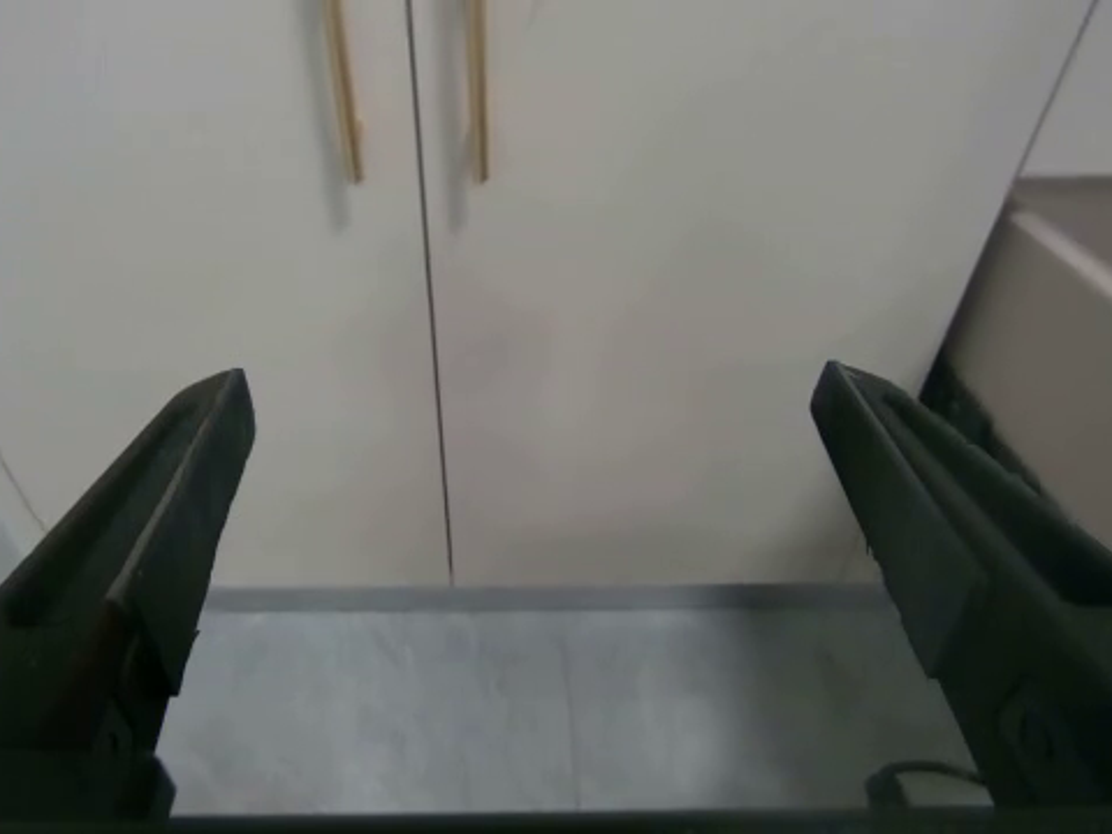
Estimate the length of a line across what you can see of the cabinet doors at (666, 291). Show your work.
True size ≈ 40.1 cm
Edges: (439, 291), (960, 291)
Size in pixels = 960 - 439 = 521 px
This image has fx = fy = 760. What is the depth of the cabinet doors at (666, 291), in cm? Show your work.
Distance from the camera = focal length × true size / size in pixels = 760 × 40.1 / 521 = 58.5 cm
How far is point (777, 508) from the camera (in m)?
0.732
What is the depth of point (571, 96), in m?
0.484
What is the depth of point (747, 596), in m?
0.900
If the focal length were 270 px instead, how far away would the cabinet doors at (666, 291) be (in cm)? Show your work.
Distance from the camera = focal length × true size / size in pixels = 270 × 40.1 / 521 = 20.8 cm
